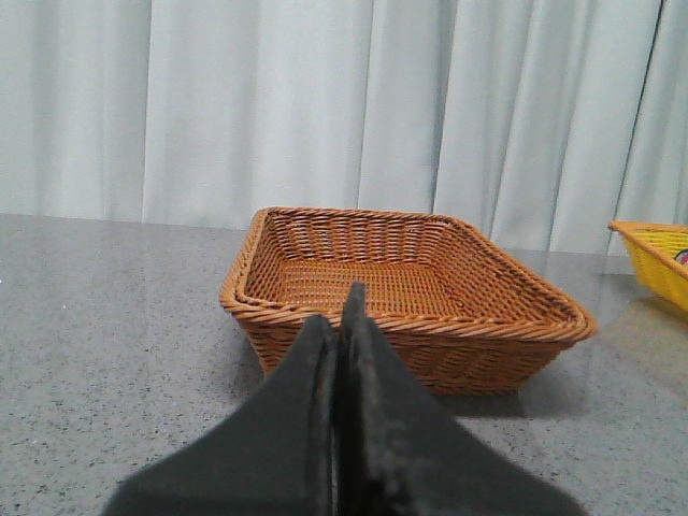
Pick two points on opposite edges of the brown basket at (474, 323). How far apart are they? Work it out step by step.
Actual size ≈ 24.1 cm
Edges: (225, 278), (595, 323)
Size in pixels = √((595 − 225)² + (323 − 278)²) = 373 px
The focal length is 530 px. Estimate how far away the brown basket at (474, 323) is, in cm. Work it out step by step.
Depth = focal length × actual size / size in pixels = 530 × 24.1 / 373 = 34.2 cm
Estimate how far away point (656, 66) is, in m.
0.767
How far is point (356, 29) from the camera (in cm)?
73.5
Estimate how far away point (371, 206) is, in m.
0.794
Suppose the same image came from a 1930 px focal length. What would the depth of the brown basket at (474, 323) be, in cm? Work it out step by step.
Depth = focal length × actual size / size in pixels = 1930 × 24.1 / 373 = 124.7 cm
